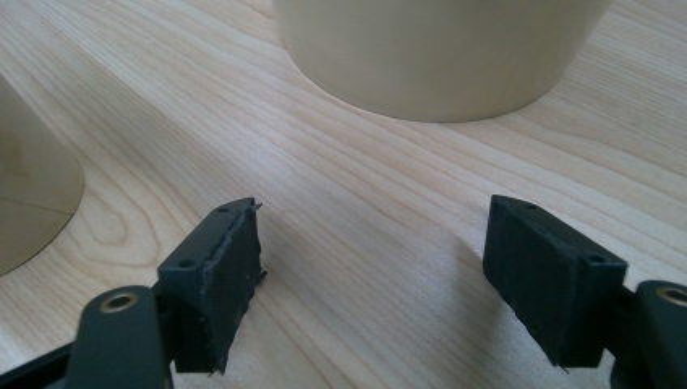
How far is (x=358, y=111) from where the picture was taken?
13.6cm

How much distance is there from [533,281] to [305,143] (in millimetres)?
86

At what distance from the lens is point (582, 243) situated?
0.066 m

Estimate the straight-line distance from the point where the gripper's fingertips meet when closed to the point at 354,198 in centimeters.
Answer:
1.0

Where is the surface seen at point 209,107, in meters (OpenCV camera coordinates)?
(-0.052, -0.034, 0.137)

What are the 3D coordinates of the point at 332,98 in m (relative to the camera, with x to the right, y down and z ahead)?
(-0.004, -0.039, 0.140)

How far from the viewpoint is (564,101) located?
0.457ft

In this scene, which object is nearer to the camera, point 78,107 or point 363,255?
point 363,255

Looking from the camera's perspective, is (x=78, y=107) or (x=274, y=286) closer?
(x=274, y=286)

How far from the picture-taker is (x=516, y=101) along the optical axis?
0.429 feet

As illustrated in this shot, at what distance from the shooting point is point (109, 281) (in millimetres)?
103

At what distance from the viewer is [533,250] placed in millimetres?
72

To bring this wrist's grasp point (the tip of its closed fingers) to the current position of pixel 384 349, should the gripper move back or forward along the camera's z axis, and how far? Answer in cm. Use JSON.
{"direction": "back", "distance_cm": 1.8}

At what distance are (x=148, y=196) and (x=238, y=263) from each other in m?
0.061

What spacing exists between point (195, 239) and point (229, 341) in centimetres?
2.2

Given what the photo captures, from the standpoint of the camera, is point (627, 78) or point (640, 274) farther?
point (627, 78)

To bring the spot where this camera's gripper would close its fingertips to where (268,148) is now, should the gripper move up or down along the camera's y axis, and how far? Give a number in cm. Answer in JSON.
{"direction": "up", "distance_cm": 2.5}

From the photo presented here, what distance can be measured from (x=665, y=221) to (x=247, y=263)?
13.1 cm

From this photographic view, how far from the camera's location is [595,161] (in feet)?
0.409

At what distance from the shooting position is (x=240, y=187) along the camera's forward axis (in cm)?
11.9

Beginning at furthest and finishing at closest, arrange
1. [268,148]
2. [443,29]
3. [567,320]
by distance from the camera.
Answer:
1. [268,148]
2. [443,29]
3. [567,320]

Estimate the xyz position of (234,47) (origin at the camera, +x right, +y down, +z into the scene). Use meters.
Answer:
(-0.048, -0.066, 0.155)

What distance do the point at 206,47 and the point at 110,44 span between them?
4.4 cm

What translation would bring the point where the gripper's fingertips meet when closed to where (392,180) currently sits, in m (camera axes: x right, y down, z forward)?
(0.008, -0.013, 0.008)

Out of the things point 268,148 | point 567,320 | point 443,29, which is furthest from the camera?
point 268,148

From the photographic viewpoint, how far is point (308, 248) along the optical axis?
108mm

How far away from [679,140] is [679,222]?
0.038 m
